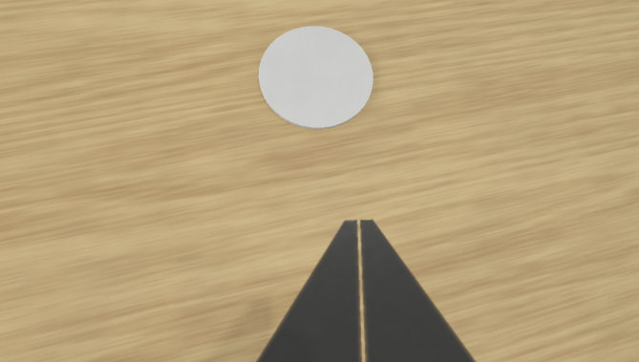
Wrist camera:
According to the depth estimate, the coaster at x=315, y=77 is 321 mm from the camera.
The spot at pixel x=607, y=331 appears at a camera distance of 283 mm.
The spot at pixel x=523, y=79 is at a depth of 335 mm.
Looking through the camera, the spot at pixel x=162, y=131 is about 308 mm away.
